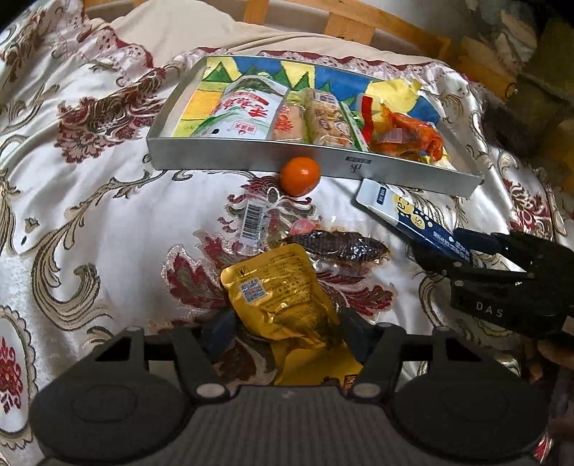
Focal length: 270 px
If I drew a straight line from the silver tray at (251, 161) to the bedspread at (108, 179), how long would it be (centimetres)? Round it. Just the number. 13
